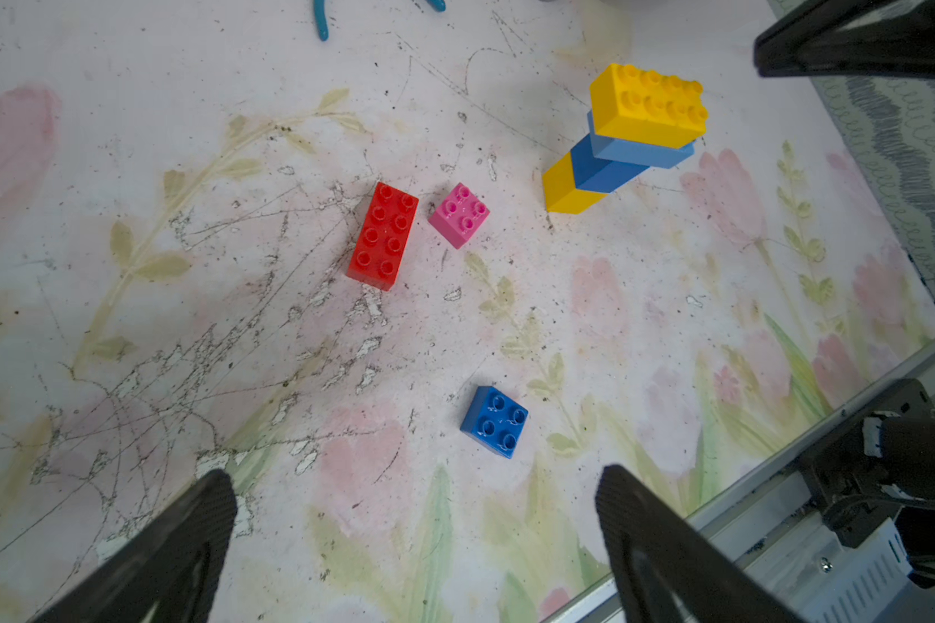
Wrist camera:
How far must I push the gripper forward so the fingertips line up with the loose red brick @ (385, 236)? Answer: 178 millimeters
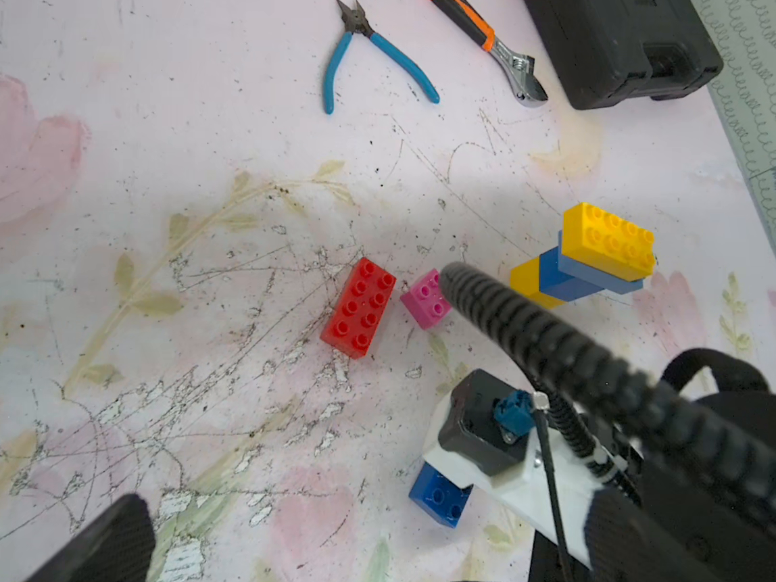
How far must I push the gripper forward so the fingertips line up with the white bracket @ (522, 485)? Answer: 76 millimeters
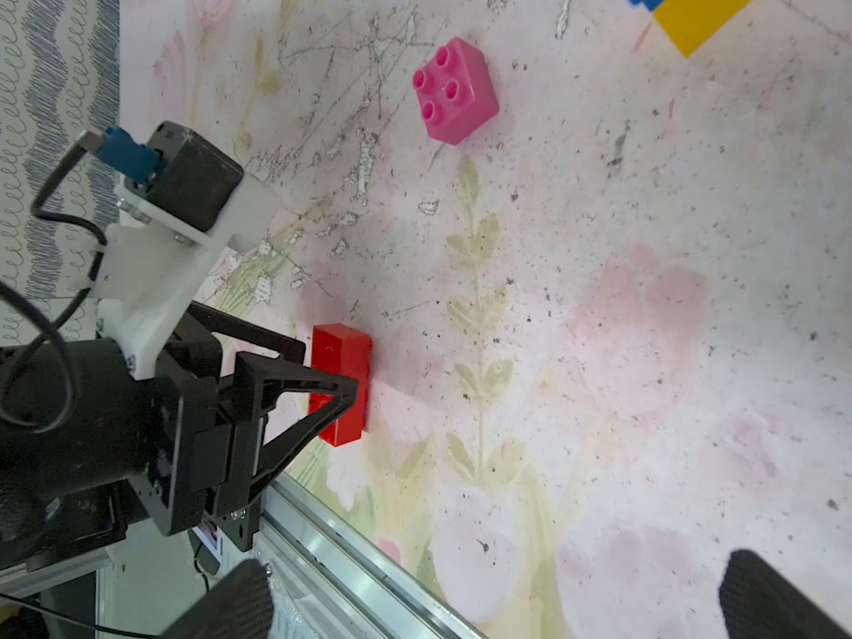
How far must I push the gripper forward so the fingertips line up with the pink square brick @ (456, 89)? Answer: 169 millimeters
